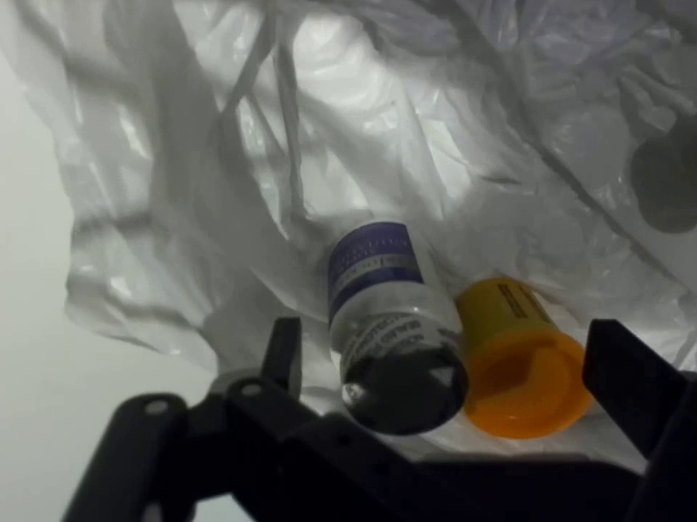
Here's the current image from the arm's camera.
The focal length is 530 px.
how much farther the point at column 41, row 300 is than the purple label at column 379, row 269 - 6.1 cm.
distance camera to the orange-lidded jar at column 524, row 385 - 20.2 cm.
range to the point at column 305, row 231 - 21.7 cm.
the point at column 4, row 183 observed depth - 21.6 cm.
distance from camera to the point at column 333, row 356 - 17.9 cm.
